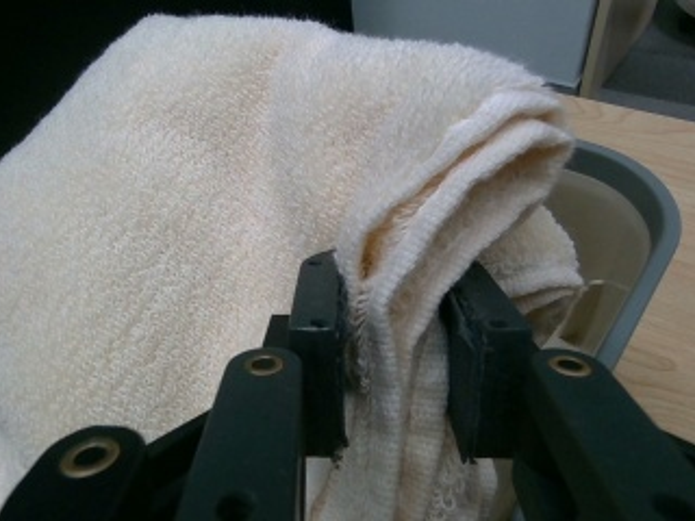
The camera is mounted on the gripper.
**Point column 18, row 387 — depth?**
0.111 meters.

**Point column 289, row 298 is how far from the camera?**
0.110 meters.

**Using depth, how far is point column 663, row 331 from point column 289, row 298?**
0.190 meters.

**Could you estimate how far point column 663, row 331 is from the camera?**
0.213 meters.

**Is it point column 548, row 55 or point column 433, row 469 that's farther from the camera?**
Point column 548, row 55.

